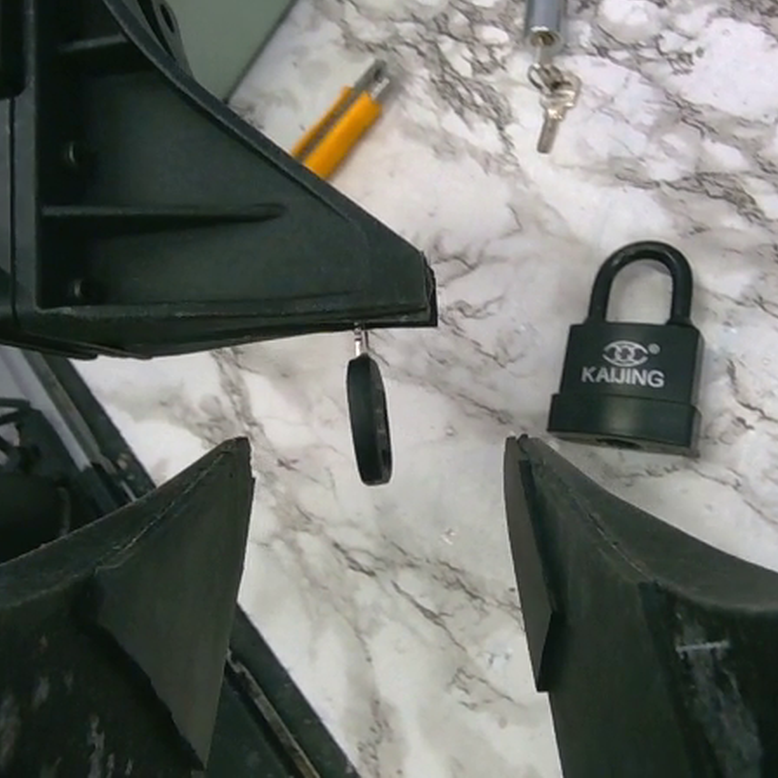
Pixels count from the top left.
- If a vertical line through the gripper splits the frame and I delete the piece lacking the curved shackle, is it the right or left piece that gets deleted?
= left
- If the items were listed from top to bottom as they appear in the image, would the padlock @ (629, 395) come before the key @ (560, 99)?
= no
